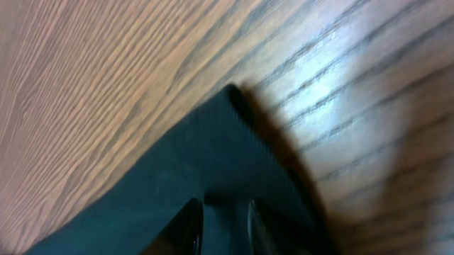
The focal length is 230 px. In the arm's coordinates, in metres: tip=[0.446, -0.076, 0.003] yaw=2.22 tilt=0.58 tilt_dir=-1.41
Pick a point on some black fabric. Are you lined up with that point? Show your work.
Black fabric: at (210, 161)
Where the gripper would land: (232, 203)
Offset right in the picture ≈ -0.011 m
Offset up in the picture ≈ 0.017 m
Picture right, in the arm's axes = (cos(yaw), sin(yaw)) = (cos(2.22), sin(2.22)) = (-0.605, 0.797)
Picture up, in the arm's axes = (-sin(yaw), cos(yaw)) = (-0.797, -0.605)
Move = offset right · picture right + offset up · picture up = -0.011 · (-0.605, 0.797) + 0.017 · (-0.797, -0.605) = (-0.007, -0.019) m
Target = tip + move = (0.446, -0.076) + (-0.007, -0.019) = (0.439, -0.095) m
Length of the move = √((-0.007)² + (-0.019)²) = 0.02025 m
Lined up (within 0.02 m)? 0.02025 ≥ 0.02, so no
